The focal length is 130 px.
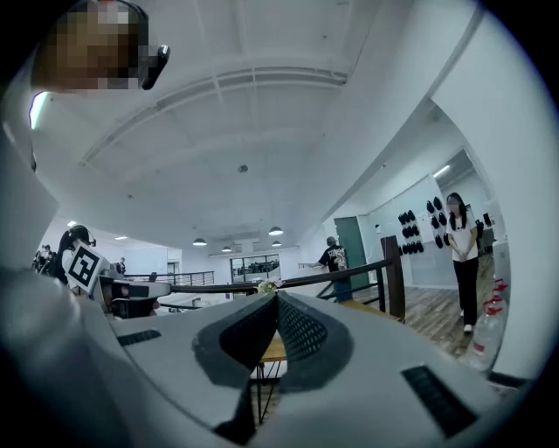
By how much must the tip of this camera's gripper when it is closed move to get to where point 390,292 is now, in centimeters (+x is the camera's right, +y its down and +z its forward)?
(133.0, 72.6, 107.8)

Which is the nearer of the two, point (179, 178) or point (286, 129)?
point (286, 129)

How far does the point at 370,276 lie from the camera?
134.68 inches

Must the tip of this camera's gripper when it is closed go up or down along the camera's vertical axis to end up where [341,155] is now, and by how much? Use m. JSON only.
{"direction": "up", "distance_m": 1.236}

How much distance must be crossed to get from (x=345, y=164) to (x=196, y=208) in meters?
4.642

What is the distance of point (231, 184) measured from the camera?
11.541 feet

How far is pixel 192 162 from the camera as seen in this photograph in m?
2.570

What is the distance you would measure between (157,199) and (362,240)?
6.708 m

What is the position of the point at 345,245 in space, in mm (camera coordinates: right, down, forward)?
(2024, 569, 3749)

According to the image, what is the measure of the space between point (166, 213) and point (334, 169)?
17.860 ft

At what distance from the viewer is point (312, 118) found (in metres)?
2.048

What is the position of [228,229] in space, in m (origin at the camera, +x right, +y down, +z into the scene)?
(-2.433, 0.143, 6.119)

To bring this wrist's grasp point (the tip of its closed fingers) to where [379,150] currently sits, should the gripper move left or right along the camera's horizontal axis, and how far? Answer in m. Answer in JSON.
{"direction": "right", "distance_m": 1.119}

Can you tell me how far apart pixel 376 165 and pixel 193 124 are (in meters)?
3.021

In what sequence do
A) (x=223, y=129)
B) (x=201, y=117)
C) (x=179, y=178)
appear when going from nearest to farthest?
(x=201, y=117) → (x=223, y=129) → (x=179, y=178)

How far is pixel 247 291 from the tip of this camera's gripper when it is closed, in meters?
1.217

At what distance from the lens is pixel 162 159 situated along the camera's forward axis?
7.382ft

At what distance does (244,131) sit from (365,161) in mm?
2172

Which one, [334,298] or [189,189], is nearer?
[334,298]

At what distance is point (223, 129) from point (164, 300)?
581.5cm

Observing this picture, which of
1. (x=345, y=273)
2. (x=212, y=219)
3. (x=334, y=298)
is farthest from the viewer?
(x=212, y=219)

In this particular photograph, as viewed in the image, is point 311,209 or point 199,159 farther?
point 311,209

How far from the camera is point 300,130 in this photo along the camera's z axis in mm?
2298

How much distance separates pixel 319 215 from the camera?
3359 millimetres

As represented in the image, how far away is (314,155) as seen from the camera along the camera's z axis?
2857 millimetres

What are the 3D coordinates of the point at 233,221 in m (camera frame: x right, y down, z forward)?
(-1.956, -0.212, 5.525)

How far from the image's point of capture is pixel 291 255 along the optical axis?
294.89 inches
